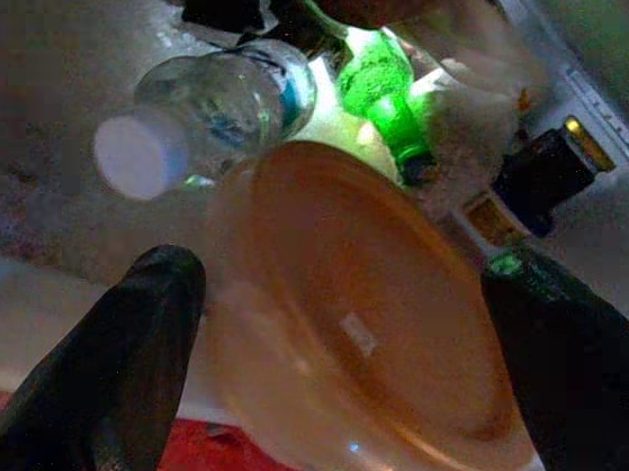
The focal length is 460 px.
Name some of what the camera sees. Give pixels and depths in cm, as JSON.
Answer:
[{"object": "green bottle", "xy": [383, 90], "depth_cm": 36.0}, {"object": "white cap", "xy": [141, 155], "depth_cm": 16.1}, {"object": "lid", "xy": [359, 327], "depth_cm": 14.1}]

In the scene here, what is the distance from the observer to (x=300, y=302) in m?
0.126

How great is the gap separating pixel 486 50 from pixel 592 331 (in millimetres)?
315

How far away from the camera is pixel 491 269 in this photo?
0.096 m

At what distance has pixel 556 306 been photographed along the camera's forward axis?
75mm

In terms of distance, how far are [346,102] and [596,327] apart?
1.065 ft

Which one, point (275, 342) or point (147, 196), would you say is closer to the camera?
point (275, 342)

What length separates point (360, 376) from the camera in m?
0.124

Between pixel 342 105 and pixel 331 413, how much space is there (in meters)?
0.297

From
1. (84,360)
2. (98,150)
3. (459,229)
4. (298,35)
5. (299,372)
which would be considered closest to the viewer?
(84,360)

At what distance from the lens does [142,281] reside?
0.081 m

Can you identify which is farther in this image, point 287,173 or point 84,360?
point 287,173

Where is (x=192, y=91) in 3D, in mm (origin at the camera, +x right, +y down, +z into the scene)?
(-49, -58, 187)

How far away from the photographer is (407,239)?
0.681ft

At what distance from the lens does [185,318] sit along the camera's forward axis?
86 millimetres

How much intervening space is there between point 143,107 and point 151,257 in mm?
92

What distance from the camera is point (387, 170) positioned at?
1.213ft

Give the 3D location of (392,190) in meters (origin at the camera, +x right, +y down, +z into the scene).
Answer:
(0.035, -0.020, 0.209)
